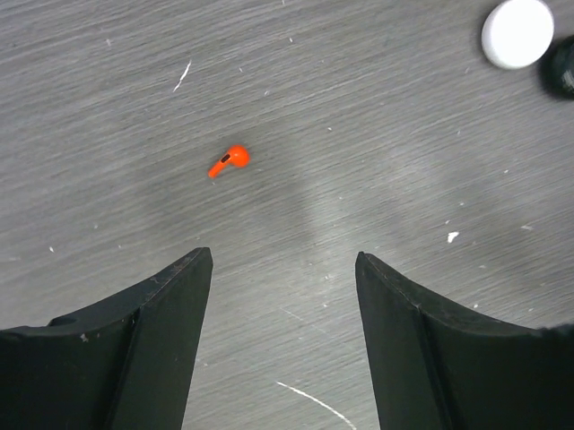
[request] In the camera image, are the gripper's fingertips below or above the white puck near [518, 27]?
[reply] below
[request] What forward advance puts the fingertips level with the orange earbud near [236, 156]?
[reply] approximately 11.0 cm
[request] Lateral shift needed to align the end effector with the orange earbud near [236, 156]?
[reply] left 3.4 cm
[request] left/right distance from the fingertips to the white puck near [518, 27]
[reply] right 16.9 cm
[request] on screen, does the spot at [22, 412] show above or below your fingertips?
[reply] below
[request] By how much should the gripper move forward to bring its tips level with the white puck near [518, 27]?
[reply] approximately 18.4 cm
